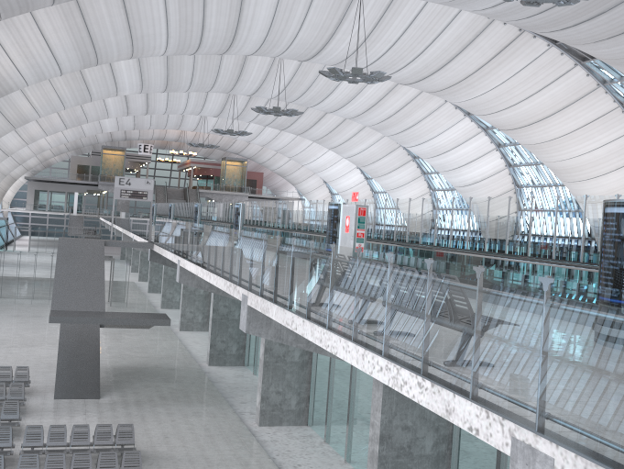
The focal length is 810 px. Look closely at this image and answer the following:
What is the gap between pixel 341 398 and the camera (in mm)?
22888

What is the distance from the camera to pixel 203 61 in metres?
63.2

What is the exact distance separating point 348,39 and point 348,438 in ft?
106

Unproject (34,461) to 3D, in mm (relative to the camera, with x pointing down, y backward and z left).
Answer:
(4924, -18253, 6030)

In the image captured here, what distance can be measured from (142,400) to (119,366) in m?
5.98

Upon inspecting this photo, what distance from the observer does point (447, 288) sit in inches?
273

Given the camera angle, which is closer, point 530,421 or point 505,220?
point 530,421

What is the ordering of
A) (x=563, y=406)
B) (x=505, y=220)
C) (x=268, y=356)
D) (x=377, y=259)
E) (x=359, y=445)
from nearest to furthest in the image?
(x=563, y=406)
(x=377, y=259)
(x=505, y=220)
(x=359, y=445)
(x=268, y=356)

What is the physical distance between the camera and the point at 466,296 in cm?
657

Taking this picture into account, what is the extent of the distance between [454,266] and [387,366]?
70.4 inches

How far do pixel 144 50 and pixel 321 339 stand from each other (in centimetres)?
4157

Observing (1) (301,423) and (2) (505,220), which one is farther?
(1) (301,423)

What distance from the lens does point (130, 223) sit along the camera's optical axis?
46578 millimetres

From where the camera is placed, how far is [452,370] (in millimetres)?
6748

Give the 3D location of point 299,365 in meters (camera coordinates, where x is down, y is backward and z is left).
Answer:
(4.09, -25.59, 0.39)

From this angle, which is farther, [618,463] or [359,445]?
[359,445]

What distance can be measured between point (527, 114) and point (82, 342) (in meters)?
35.1

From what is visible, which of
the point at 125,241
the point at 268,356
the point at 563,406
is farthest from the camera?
the point at 125,241

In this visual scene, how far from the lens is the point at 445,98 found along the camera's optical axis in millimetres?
57528

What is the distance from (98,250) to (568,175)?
126 feet

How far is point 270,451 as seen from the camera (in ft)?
74.6

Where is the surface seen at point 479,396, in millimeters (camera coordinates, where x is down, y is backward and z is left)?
(1250, -6269, -1301)

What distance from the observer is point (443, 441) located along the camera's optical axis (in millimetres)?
16020
